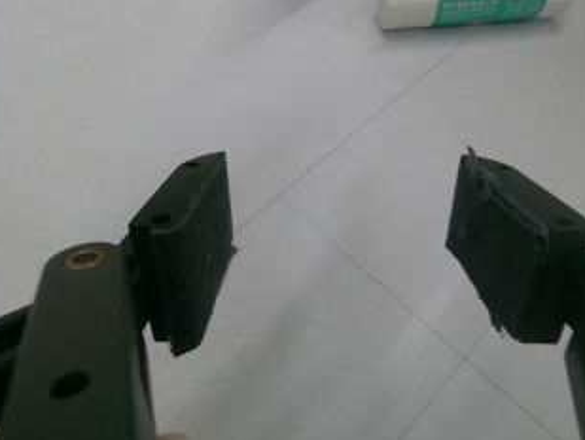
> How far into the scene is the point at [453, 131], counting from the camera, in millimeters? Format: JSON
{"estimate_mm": 184}
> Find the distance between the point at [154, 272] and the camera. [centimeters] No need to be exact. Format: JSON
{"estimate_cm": 8}
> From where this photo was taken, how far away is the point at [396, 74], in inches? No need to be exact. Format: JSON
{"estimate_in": 8}
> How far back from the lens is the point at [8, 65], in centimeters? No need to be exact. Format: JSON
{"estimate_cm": 22}
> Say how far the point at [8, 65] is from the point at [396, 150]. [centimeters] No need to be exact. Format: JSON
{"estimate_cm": 20}
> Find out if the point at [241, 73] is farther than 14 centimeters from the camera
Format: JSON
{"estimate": true}
